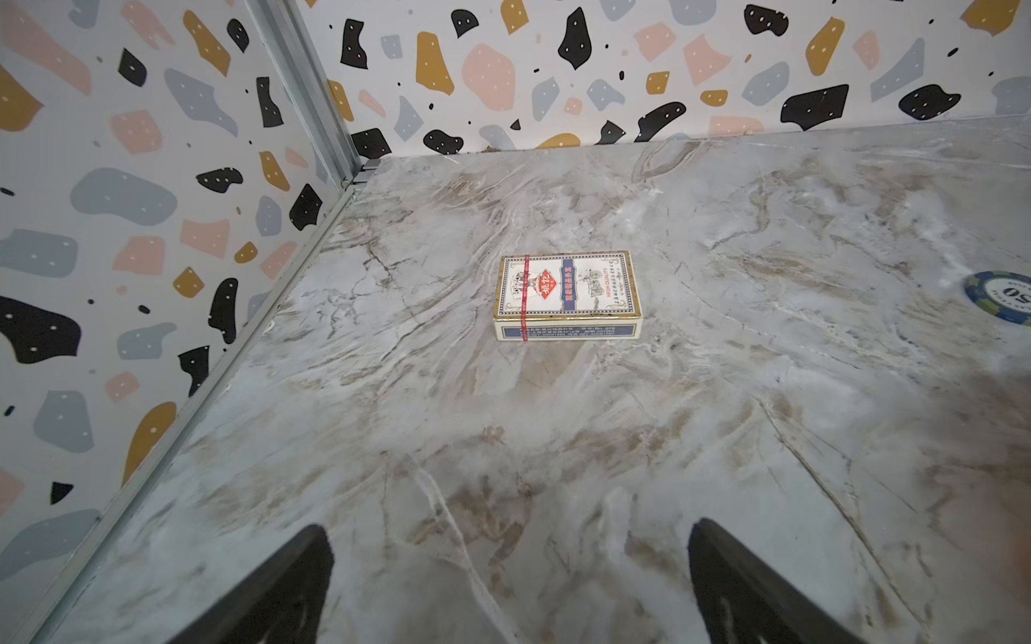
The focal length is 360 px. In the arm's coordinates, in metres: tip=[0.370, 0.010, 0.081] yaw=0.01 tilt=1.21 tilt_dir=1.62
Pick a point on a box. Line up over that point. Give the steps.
Box: pixel (564, 296)
Where the gripper would land: (529, 594)
Error right in the picture: about 0.028 m
Error up in the picture: about 0.142 m
Picture right, in the arm's axes = (cos(yaw), sin(yaw)) = (cos(0.01), sin(0.01)) = (1.000, 0.010)
Picture up, in the arm's axes = (-sin(yaw), cos(yaw)) = (-0.010, 1.000)
Move = error right * picture right + error up * picture up = 0.028 * (1.000, 0.010) + 0.142 * (-0.010, 1.000) = (0.027, 0.142) m
Goal = tip + move = (0.370, 0.010) + (0.027, 0.142) = (0.397, 0.152) m
Length of the move = sqrt(0.027^2 + 0.142^2) = 0.145 m
Lined up already (within 0.02 m)? 0.145 >= 0.02, so no
